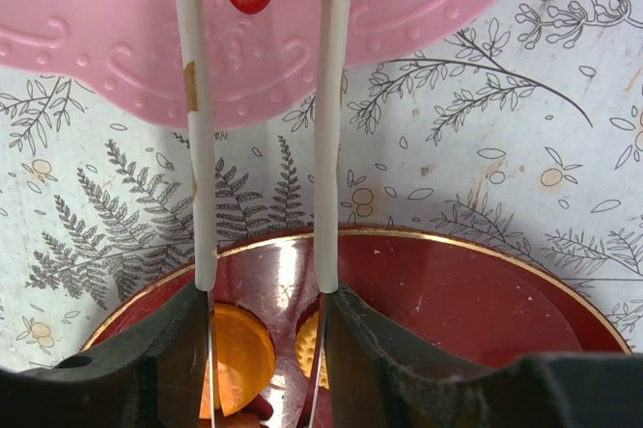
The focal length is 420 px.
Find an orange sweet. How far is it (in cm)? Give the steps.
Location: (245, 354)
Endpoints: (240, 307), (249, 402)
Size in pixels = √((249 - 240)² + (402 - 307)²) = 95 px
True size ≈ 4.6 cm
Depth = focal length · true size / size in pixels = 420 · 4.6 / 95 = 20.3 cm
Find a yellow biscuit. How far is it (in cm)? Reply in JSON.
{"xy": [305, 337], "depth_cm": 19.7}
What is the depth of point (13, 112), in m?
0.171
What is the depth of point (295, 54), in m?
0.146
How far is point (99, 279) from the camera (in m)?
0.203
